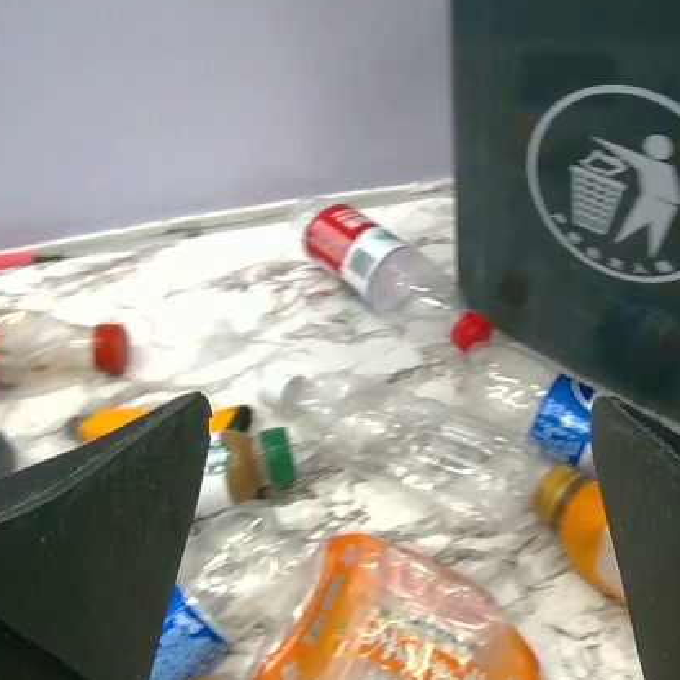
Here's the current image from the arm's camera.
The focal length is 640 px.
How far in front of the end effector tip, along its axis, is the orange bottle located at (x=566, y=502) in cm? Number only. 9.7
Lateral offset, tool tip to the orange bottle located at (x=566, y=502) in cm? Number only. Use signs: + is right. 9.5
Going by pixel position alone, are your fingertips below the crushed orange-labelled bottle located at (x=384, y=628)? no
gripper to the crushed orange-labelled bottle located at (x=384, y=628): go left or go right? left
